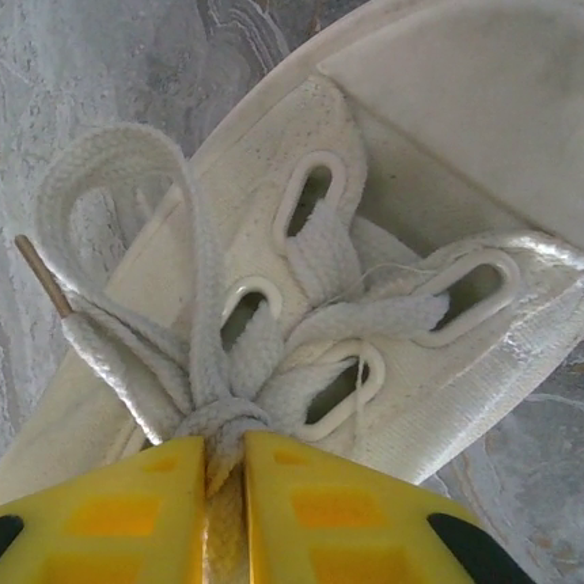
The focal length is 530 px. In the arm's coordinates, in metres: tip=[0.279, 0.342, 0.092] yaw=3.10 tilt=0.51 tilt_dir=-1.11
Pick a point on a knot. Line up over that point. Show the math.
Knot: pixel (223, 420)
Going straight down, the gripper lands at: (226, 459)
Error right in the picture ≈ 0.000 m
Error up in the picture ≈ 0.007 m
Picture right, in the arm's axes = (cos(yaw), sin(yaw)) = (cos(3.10), sin(3.10)) = (-0.999, 0.042)
Picture up, in the arm's axes = (-sin(yaw), cos(yaw)) = (-0.042, -0.999)
Move = error right × picture right + error up × picture up = 0.000 × (-0.999, 0.042) + 0.007 × (-0.042, -0.999) = (0.000, -0.007) m
Target = tip + move = (0.279, 0.342) + (0.000, -0.007) = (0.279, 0.335) m
Length of the move = √(0.000² + (-0.007)²) = 0.007 m
Lined up before moving (within 0.02 m)? 0.007 < 0.02, so yes
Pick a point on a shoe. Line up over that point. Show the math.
Shoe: pixel (461, 125)
Going straight down, the gripper lands at: (226, 459)
Error right in the picture ≈ 0.043 m
Error up in the picture ≈ 0.060 m
Picture right, in the arm's axes = (cos(yaw), sin(yaw)) = (cos(3.10), sin(3.10)) = (-0.999, 0.042)
Picture up, in the arm's axes = (-sin(yaw), cos(yaw)) = (-0.042, -0.999)
Move = error right × picture right + error up × picture up = 0.043 × (-0.999, 0.042) + 0.060 × (-0.042, -0.999) = (-0.045, -0.058) m
Target = tip + move = (0.279, 0.342) + (-0.045, -0.058) = (0.234, 0.284) m
Length of the move = √((-0.045)² + (-0.058)²) = 0.073 m
Lined up before moving (within 0.02 m)? 0.073 ≥ 0.02, so no
